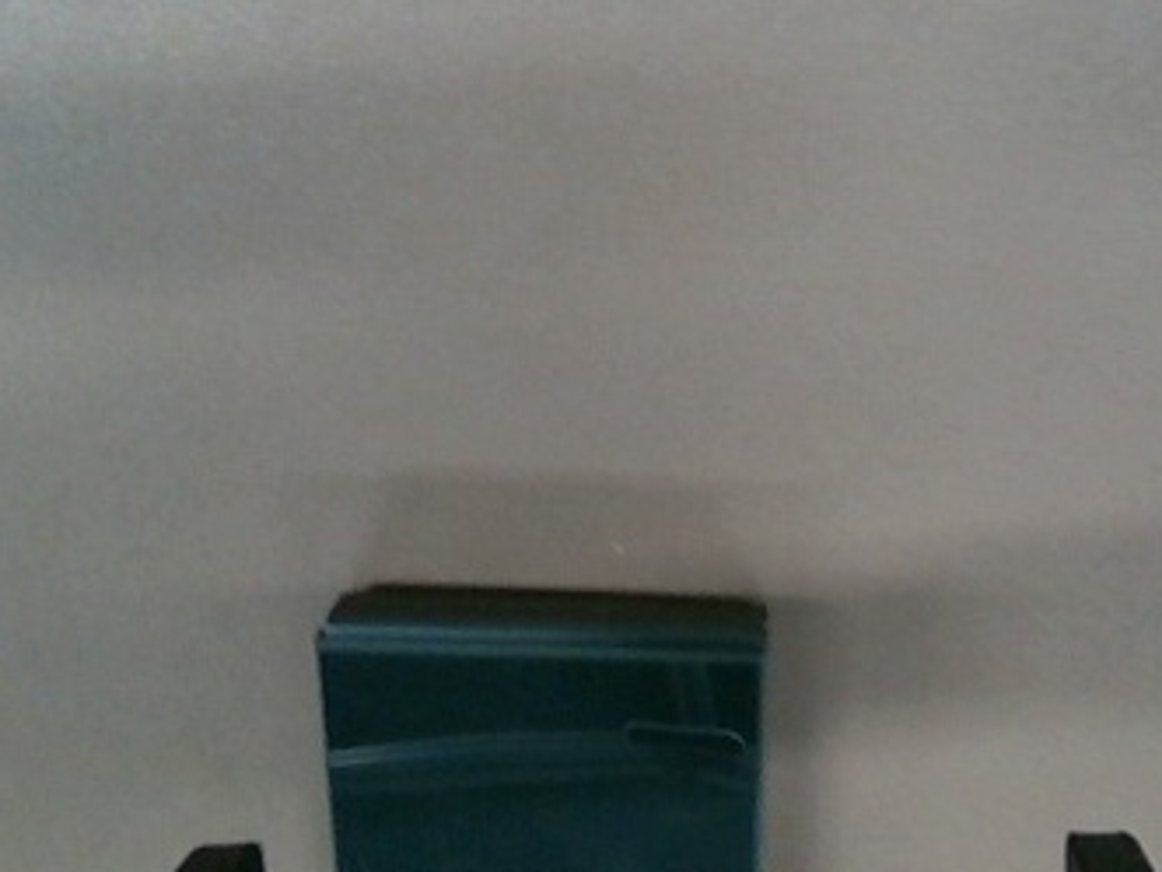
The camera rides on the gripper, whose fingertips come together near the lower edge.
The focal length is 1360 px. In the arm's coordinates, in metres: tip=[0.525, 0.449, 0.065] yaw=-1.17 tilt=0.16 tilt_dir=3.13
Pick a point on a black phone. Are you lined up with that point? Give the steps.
Black phone: at (551, 824)
Where the gripper would land: (702, 683)
Gap right in the image ≈ -0.024 m
Gap up in the image ≈ -0.026 m
Image right, in the arm's axes = (cos(yaw), sin(yaw)) = (cos(-1.17), sin(-1.17)) = (0.390, -0.921)
Image up, in the arm's axes = (-sin(yaw), cos(yaw)) = (0.921, 0.390)
Move = gap right × image right + gap up × image up = -0.024 × (0.390, -0.921) + (-0.026) × (0.921, 0.390) = (-0.033, 0.012) m
New position = tip + move = (0.525, 0.449) + (-0.033, 0.012) = (0.492, 0.461) m
Length of the move = √((-0.033)² + 0.012²) = 0.035 m
Lined up (within 0.02 m)? 0.035 ≥ 0.02, so no
